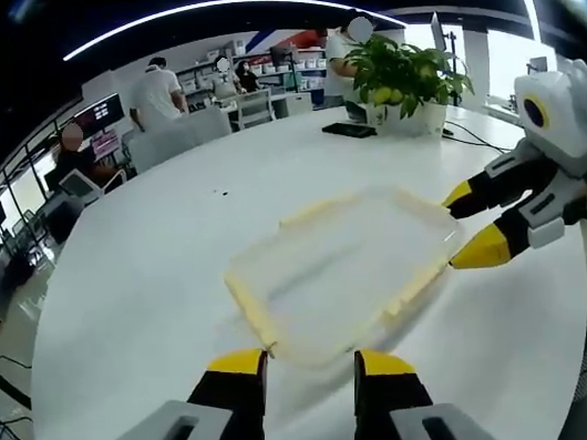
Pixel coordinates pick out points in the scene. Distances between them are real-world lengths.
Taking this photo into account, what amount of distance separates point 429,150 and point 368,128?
0.707 ft

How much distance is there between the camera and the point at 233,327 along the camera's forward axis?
0.196 meters

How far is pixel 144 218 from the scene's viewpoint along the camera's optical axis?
1.412ft

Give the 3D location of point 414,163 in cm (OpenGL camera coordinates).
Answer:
(25.1, 12.4, -43.6)

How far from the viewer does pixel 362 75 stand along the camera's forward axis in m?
0.589

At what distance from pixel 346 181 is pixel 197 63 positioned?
582.6 cm

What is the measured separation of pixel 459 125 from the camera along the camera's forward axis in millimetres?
737

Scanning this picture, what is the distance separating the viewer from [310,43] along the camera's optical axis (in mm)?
4629

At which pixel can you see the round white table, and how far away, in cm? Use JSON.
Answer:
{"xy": [150, 279], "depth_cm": 27.0}

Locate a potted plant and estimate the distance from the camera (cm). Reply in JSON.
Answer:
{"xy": [404, 78], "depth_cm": 50.3}

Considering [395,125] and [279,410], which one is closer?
[279,410]

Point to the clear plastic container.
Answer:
[338, 270]

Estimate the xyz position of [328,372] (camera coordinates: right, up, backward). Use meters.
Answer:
(0.025, -0.115, -0.148)

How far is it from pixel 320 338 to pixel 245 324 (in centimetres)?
7.4

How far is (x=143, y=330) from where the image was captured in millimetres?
202

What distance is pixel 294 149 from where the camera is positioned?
59.6 cm

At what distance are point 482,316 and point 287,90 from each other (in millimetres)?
4629

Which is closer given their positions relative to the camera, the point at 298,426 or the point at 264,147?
the point at 298,426

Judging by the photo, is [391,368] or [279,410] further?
[279,410]

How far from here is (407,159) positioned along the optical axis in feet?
1.500
